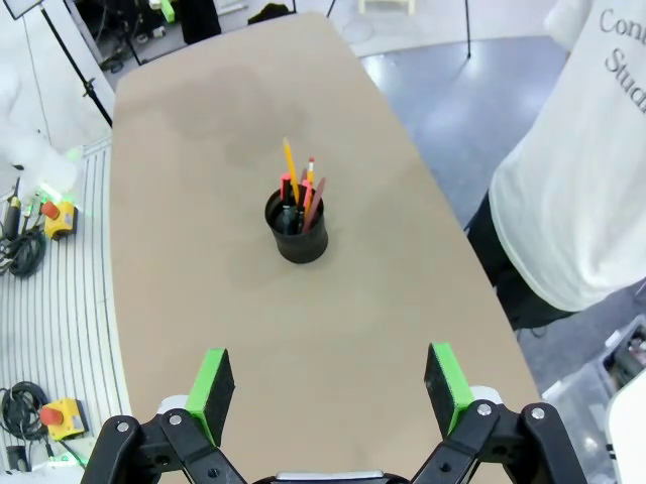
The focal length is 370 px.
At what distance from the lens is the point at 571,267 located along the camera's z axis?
528 mm

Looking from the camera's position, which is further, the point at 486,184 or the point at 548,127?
the point at 486,184

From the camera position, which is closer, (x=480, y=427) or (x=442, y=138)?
(x=480, y=427)

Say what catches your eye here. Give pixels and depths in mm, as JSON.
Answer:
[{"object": "pens", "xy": [303, 191], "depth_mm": 507}, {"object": "pen holder", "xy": [298, 227], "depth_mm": 537}]

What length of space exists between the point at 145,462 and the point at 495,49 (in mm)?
2855

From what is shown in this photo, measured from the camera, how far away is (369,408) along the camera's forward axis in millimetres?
473

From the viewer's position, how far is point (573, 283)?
0.550 m

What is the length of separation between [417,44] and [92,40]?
263.1 cm

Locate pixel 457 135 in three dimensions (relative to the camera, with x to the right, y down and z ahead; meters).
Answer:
(0.727, -0.629, 1.831)

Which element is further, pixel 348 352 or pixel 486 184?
pixel 486 184

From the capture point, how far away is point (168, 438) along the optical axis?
0.295ft

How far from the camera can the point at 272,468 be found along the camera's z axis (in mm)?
447

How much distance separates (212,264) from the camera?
0.580m

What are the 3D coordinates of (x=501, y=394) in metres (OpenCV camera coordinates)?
(0.257, 0.207, 0.460)

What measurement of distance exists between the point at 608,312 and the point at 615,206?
1407 millimetres

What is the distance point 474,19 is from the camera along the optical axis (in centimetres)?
231.1

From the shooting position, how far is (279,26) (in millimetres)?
851

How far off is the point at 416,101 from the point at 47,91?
206.0cm
